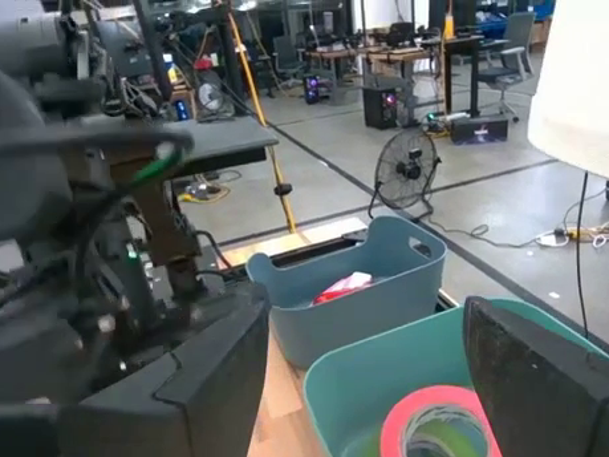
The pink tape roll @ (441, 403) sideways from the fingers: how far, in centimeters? right by 10.0
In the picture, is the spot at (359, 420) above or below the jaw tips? Below
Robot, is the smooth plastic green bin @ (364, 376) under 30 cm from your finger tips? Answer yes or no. No
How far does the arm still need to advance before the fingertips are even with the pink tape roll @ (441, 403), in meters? 0.245
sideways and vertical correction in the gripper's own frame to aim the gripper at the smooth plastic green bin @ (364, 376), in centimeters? right by 2.7, down by 24.8
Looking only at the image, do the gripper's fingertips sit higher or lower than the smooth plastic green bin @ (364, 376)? Higher
